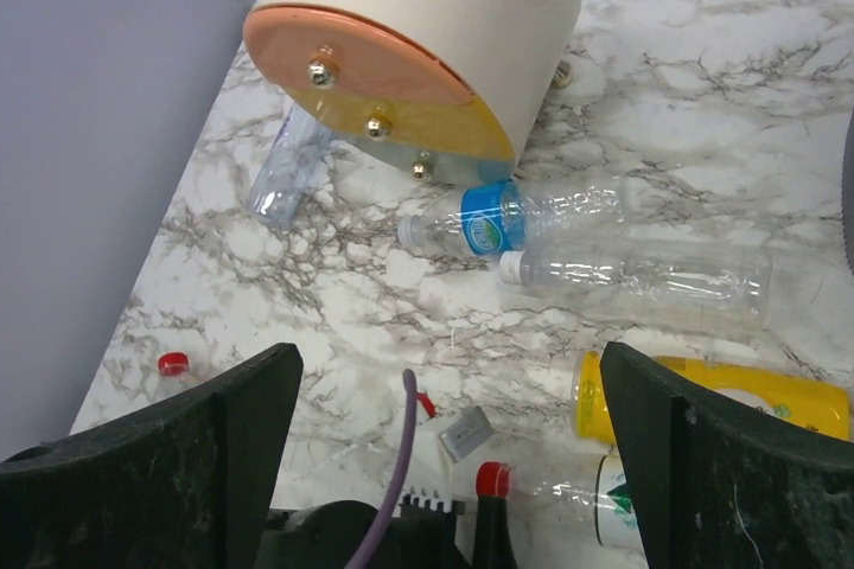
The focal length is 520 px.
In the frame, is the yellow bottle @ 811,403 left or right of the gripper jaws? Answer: right
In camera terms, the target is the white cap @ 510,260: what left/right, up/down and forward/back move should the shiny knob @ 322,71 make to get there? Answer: right 14.2cm / down 13.2cm / forward 8.3cm
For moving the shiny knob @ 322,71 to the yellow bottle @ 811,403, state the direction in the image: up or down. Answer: down
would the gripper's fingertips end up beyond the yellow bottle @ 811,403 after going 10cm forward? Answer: yep
